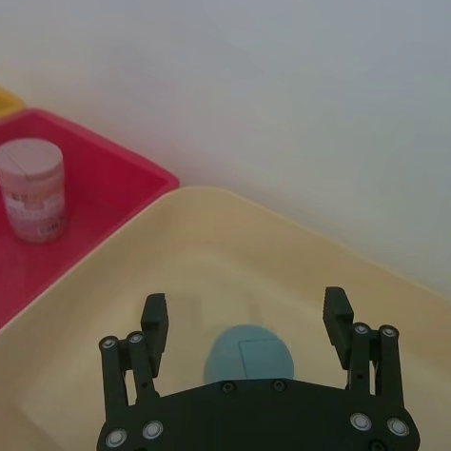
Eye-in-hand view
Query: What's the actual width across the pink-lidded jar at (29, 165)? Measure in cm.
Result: About 4.6 cm, judging by the image.
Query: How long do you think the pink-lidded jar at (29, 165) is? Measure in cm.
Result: 9.1 cm end to end.
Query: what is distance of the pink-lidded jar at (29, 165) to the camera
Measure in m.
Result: Its depth is about 0.287 m.
